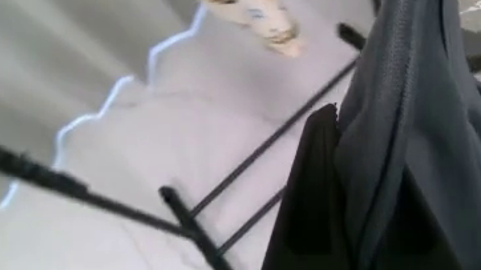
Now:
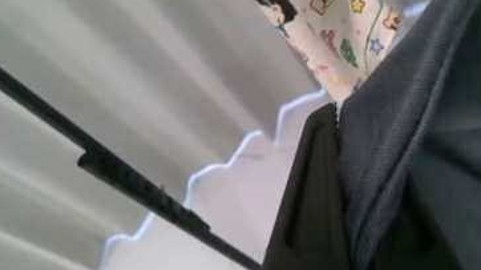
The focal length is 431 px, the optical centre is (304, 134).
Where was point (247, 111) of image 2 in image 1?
[116, 57]
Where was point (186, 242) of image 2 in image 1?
[65, 202]
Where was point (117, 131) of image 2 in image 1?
out of view
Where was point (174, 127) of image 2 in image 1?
[30, 81]
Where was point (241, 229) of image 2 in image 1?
[124, 183]
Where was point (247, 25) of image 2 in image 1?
out of view
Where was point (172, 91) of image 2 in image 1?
[19, 41]
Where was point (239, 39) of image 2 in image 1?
out of view
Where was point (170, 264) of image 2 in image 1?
[50, 226]
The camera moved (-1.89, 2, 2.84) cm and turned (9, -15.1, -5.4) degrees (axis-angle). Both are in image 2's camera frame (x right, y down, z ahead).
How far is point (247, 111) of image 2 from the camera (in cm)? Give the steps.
In image 1: (116, 57)
Lens distortion: small
Without the rotation = (116, 57) rotated by (-9, 15.1, 5.4) degrees = (246, 118)
Disparity in y = 118 - 111 = 7 px, too small to triangulate
Estimated depth ~ 142.1 cm
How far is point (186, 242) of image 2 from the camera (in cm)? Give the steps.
In image 1: (65, 202)
Lens distortion: small
Without the rotation = (65, 202) rotated by (-9, 15.1, 5.4) degrees = (184, 247)
Disparity in y = 247 - 242 = 5 px, too small to triangulate
Estimated depth ~ 136.2 cm
